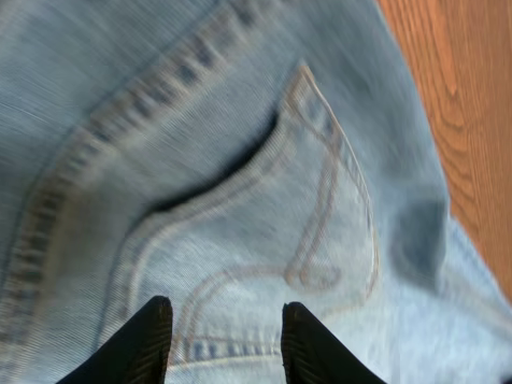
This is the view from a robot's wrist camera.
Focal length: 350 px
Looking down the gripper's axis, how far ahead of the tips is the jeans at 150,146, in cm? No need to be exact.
8 centimeters
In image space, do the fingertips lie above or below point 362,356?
above
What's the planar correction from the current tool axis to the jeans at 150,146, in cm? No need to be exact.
left: 4 centimeters and up: 2 centimeters
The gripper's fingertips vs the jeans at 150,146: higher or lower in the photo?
lower
